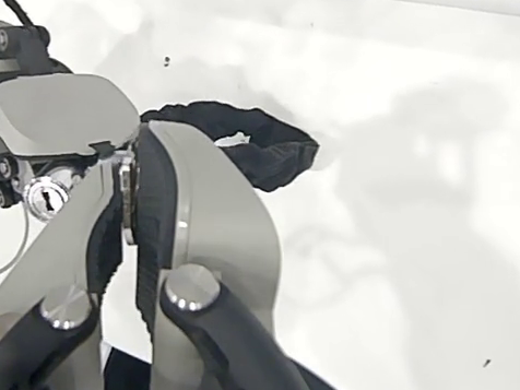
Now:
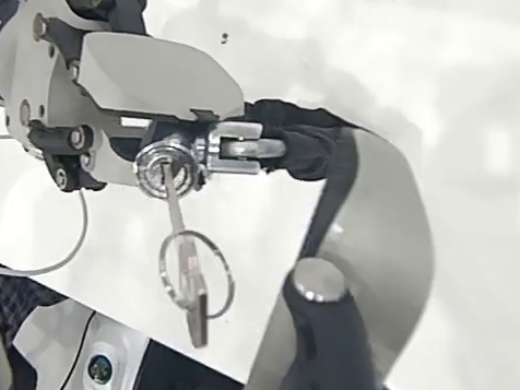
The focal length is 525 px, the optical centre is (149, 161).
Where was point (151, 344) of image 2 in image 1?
[113, 353]
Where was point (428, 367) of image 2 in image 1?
[355, 359]
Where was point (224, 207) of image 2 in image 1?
hidden
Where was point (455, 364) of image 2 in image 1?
[377, 354]
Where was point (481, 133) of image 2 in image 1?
[391, 145]
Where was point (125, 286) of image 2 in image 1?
hidden
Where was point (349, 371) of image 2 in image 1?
on the gripper
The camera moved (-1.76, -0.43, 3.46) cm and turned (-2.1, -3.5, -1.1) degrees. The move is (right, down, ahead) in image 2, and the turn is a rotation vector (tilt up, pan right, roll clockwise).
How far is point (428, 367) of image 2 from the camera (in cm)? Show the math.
Same point in image 1: (355, 359)
Lens distortion: too large to triangulate
Estimated depth ≈ 37.7 cm
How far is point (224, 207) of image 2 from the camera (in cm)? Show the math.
Same point in image 1: hidden, so can't triangulate
Estimated depth ≈ 46.1 cm
